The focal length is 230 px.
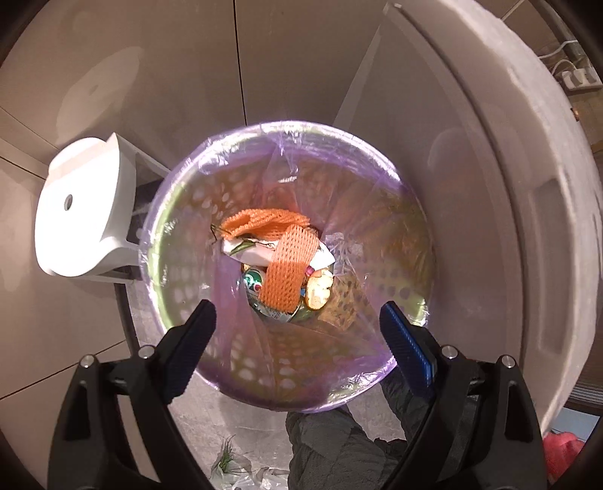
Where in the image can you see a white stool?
(79, 211)

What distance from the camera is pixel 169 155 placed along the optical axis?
20.21 inches

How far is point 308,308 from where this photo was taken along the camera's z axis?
0.404 metres

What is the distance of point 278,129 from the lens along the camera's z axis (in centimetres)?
19.4

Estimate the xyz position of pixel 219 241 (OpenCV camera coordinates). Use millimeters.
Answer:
(-98, -5, 282)

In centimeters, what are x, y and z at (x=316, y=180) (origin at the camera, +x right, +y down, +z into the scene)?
(2.2, -7.2, 25.2)

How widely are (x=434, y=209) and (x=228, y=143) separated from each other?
0.198m

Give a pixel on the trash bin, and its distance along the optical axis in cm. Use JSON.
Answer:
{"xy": [181, 302], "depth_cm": 19.1}

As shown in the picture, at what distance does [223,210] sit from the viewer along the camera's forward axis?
0.813 feet

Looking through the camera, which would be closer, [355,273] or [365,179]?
[365,179]

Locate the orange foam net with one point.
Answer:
(288, 271)

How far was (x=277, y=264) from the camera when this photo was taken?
0.355 m

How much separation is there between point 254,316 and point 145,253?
0.181 meters

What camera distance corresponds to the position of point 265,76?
338 millimetres

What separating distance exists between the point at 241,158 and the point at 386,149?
0.171 metres

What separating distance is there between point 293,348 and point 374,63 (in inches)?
14.30

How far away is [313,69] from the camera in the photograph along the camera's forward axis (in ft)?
1.102

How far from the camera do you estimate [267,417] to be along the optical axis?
680 mm

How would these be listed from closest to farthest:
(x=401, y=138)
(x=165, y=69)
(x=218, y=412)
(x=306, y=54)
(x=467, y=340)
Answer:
(x=467, y=340), (x=401, y=138), (x=165, y=69), (x=306, y=54), (x=218, y=412)

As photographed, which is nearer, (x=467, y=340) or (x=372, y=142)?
(x=467, y=340)
